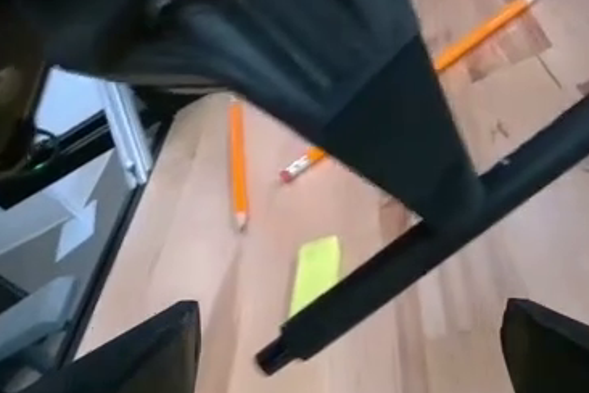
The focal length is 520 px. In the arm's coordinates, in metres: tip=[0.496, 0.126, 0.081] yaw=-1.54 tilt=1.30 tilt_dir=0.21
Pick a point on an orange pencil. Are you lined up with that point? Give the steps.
Orange pencil: at (238, 171)
Spot straight below the gripper: (357, 319)
Gap right in the image ≈ -0.106 m
Gap up in the image ≈ 0.227 m
Image right, in the arm's axes = (cos(yaw), sin(yaw)) = (cos(-1.54), sin(-1.54)) = (0.031, -1.000)
Image up, in the arm's axes = (-sin(yaw), cos(yaw)) = (1.000, 0.031)
Move = gap right × image right + gap up × image up = -0.106 × (0.031, -1.000) + 0.227 × (1.000, 0.031) = (0.224, 0.113) m
Goal = tip + move = (0.496, 0.126) + (0.224, 0.113) = (0.720, 0.239) m
Length of the move = √(0.224² + 0.113²) = 0.251 m
Lined up (within 0.02 m)? 0.251 ≥ 0.02, so no
